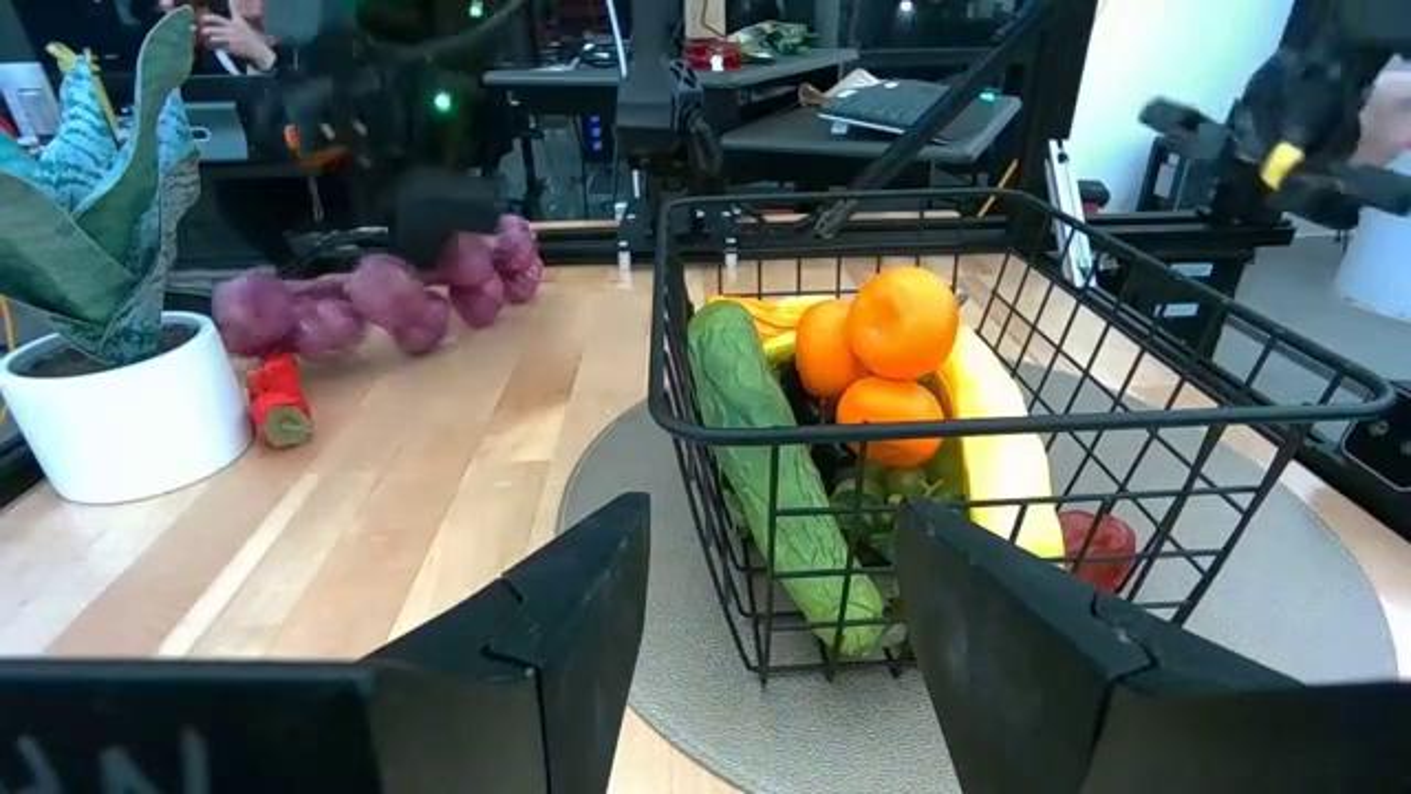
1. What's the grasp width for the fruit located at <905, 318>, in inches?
1.7 in.
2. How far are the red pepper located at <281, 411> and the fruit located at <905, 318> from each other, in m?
0.356 m.
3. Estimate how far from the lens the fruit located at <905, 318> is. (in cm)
28.7 cm.
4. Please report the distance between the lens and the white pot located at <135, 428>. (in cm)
36.9 cm.
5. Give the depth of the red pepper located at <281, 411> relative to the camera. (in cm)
41.5 cm.
